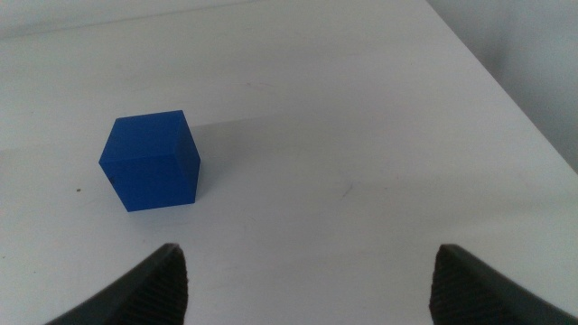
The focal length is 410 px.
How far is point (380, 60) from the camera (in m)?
0.439
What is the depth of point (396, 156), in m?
0.323
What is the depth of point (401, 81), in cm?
40.4
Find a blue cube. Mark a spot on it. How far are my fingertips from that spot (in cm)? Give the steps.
Where the fingertips would meet: pixel (311, 270), depth ≈ 11.9 cm
Blue cube: pixel (149, 162), depth ≈ 27.6 cm
Ahead = object depth - fingertip depth = 27.6 - 11.9 = 15.7 cm
Right of the fingertips ≈ -10.1 cm
Down from the fingertips ≈ -3.1 cm
Total distance = sqrt(ahead^2 + right^2 + down^2) = sqrt(15.7^2 + (-10.1)^2 + (-3.1)^2) = 18.9 cm
